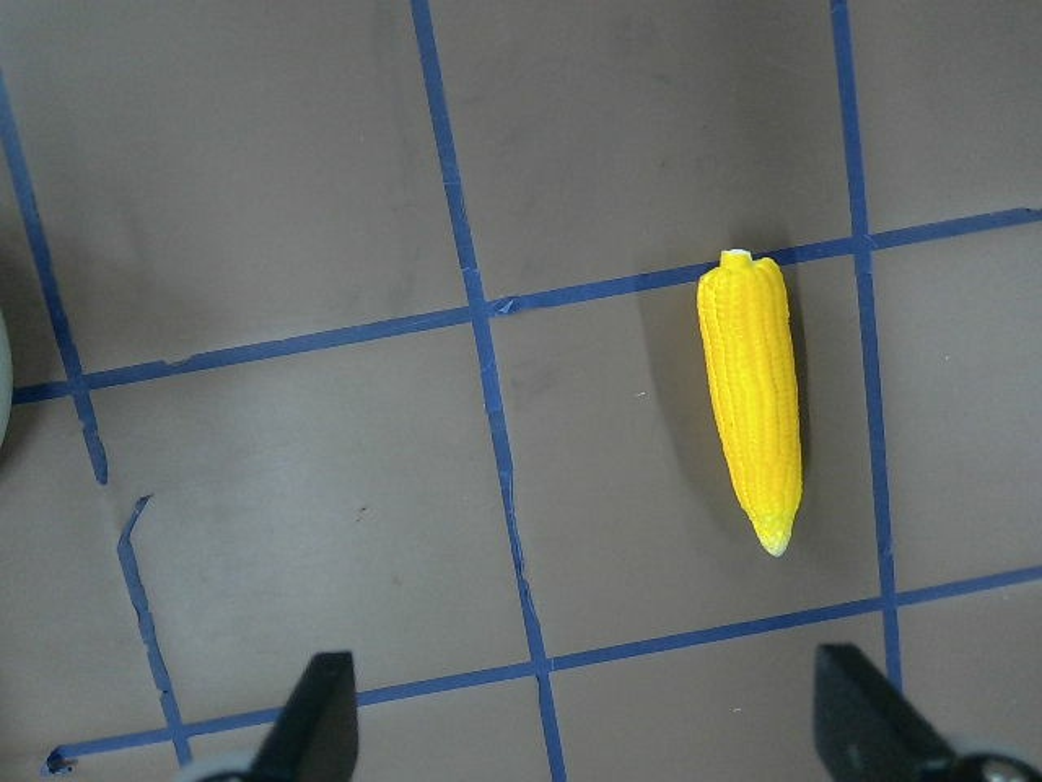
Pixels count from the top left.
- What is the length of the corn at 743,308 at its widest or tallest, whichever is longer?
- 19.0 centimetres
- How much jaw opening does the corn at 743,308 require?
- 4.7 centimetres
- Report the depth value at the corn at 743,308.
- 42.3 centimetres
